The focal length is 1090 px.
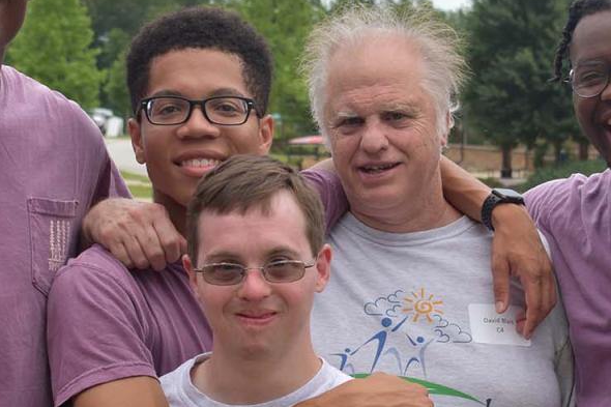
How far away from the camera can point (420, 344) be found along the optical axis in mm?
3300

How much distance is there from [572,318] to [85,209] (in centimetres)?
155

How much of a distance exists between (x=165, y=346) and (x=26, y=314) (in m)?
0.37

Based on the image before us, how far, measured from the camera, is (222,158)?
3276 mm

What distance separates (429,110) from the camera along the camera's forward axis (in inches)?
136

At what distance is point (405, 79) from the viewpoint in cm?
343

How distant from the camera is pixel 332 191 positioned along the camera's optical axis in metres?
3.60

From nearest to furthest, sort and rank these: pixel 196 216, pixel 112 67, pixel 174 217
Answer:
pixel 196 216, pixel 174 217, pixel 112 67

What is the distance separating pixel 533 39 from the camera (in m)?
39.9

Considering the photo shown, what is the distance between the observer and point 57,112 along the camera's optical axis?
3.33 m

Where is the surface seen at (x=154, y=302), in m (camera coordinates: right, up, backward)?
(-0.41, -0.27, -3.04)

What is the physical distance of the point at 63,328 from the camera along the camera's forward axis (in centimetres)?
283

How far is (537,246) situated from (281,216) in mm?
1099

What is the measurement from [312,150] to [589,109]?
4598cm

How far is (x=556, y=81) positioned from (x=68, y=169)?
191 cm

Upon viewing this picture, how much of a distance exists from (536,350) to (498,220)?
1.42 ft

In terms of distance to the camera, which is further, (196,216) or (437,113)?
(437,113)

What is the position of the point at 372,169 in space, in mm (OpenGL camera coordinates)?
(210, 107, -3420)

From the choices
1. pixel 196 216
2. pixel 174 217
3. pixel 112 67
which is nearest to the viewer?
pixel 196 216

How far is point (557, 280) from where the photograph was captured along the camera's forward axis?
3.55 m

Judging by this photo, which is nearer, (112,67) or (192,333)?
(192,333)

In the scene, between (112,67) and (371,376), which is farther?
(112,67)

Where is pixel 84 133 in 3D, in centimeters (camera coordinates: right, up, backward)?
(-67, 22, -340)
